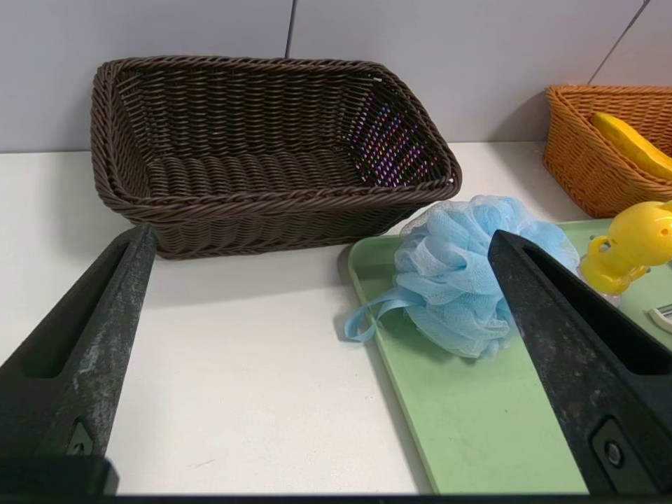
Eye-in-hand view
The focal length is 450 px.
Suppose scene points in front of the lens get negative z values. Which object's z is the minimum of the two, the yellow duck toy or the banana?
Answer: the banana
To touch the banana, would the camera have to travel farther than the yellow duck toy is from it?
Answer: yes
Which way should the banana slide to get farther from the centre of the photo, right or left?
Answer: right
Calling sorted(objects, key=lambda o: o.y) on pixel coordinates with y pointing down, which is last, the yellow duck toy or the banana?
Answer: the yellow duck toy
If the photo is rotated 90 degrees clockwise, which ends up farther left: the yellow duck toy or the banana?
Answer: the yellow duck toy
Laying a cloth over one half of the frame, right or left, which half leaves the banana covered?
Answer: right
